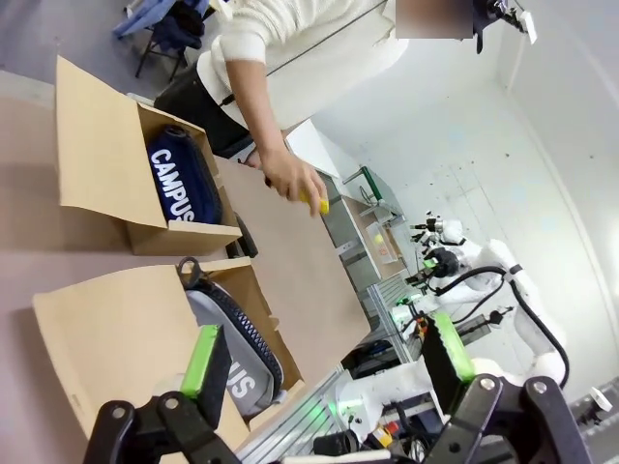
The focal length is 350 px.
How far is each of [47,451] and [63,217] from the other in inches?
12.00

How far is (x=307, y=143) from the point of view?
1912 millimetres

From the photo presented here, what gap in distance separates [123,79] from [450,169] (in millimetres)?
2982

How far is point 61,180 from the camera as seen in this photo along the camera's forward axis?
28.6cm

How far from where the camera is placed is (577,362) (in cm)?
245.7

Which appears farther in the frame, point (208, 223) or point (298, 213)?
point (298, 213)

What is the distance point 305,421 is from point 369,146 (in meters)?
3.312

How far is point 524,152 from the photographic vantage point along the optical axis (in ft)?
9.659

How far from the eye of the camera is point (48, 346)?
25.9cm

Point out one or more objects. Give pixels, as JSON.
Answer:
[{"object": "grey pouch", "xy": [237, 349]}]

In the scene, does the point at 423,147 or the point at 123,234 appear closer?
the point at 123,234

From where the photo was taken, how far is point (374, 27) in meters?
0.701

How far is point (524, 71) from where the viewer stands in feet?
8.555

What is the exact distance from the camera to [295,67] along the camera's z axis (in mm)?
771

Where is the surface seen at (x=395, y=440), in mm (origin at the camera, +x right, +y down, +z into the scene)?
(288, 681, 1016)

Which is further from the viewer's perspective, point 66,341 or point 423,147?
point 423,147

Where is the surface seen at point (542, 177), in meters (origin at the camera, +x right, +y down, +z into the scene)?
(2.248, -0.577, 2.837)

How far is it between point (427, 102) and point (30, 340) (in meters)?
3.705
